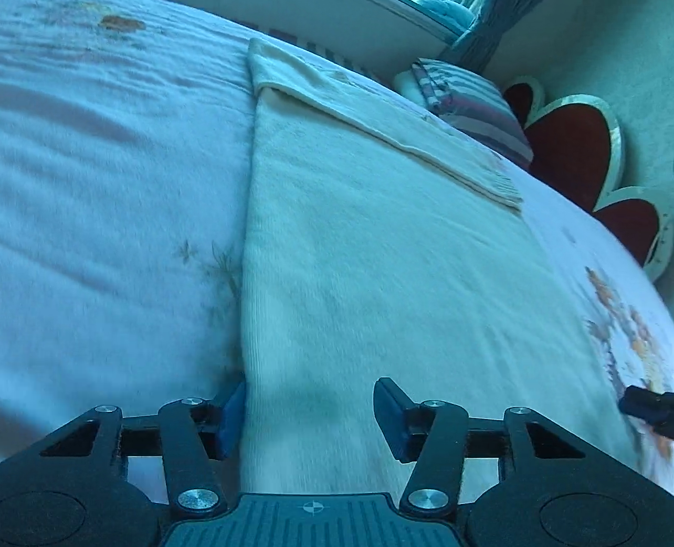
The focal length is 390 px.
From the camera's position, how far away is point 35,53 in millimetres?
202

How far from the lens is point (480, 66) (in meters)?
1.88

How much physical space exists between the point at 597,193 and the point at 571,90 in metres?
0.70

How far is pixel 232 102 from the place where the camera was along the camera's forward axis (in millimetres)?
283

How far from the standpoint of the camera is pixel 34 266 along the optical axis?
125 mm

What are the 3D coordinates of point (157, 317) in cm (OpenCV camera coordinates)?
(-7.5, 1.8, 15.0)

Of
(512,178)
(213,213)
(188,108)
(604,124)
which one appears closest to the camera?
(213,213)

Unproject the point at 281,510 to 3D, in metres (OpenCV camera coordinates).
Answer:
(-0.009, 0.040, 0.058)

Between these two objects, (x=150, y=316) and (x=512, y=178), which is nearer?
(x=150, y=316)

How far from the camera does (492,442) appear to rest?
8.5 cm

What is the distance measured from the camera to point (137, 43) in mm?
280

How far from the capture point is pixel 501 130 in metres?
1.46

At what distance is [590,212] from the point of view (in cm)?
137.2

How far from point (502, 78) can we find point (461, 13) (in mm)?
529

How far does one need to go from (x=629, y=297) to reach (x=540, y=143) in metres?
1.41

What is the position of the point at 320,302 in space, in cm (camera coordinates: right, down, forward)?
(-0.8, 1.4, 18.6)

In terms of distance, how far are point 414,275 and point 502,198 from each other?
279 millimetres

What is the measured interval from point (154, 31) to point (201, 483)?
421mm

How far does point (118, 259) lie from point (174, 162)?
0.07 metres

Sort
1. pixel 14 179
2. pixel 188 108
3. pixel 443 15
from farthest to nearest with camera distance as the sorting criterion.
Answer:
pixel 443 15, pixel 188 108, pixel 14 179

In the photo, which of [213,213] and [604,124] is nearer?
[213,213]

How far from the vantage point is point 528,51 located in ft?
5.97

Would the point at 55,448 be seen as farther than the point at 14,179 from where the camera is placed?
No
